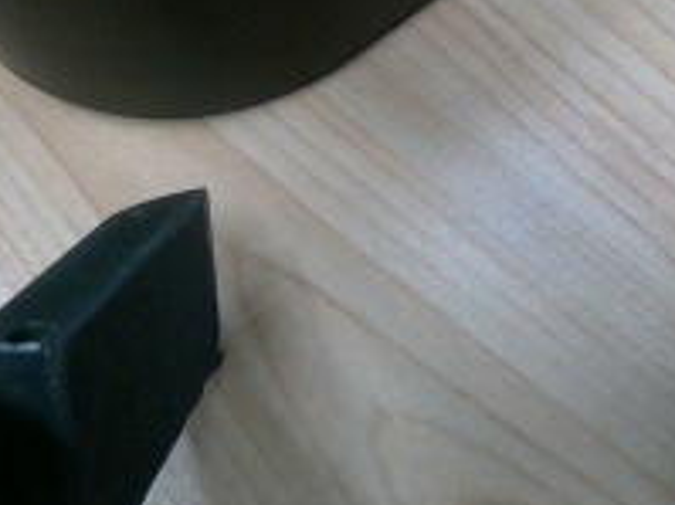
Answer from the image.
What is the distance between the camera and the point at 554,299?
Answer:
around 10.1cm
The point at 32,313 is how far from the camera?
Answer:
around 6.5cm
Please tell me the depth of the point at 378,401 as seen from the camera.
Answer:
around 9.8cm
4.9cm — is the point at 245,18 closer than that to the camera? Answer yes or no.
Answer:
no
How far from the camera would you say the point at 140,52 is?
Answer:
around 10.4cm
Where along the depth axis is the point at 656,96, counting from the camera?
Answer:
around 11.2cm
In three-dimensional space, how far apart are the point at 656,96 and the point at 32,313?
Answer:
around 9.5cm
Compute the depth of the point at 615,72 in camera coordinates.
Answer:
around 11.5cm
